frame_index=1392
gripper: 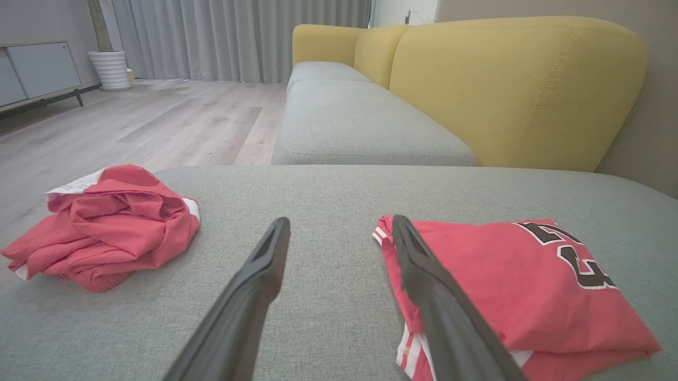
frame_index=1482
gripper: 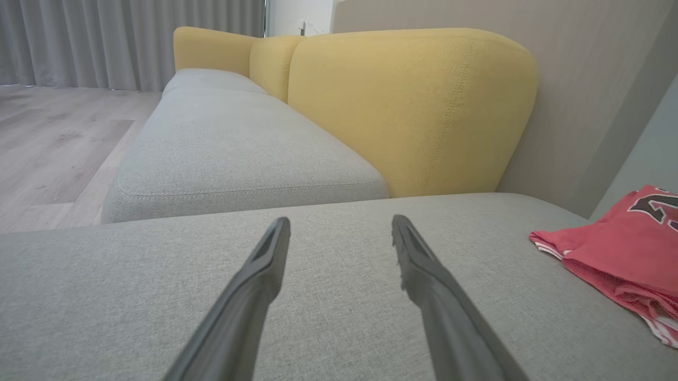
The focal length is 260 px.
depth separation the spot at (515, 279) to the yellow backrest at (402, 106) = 36cm
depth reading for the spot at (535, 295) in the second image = 25cm
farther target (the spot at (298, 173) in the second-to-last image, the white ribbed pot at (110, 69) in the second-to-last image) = The white ribbed pot at (110, 69) in the second-to-last image
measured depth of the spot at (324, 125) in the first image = 74cm
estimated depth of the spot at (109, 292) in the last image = 19cm
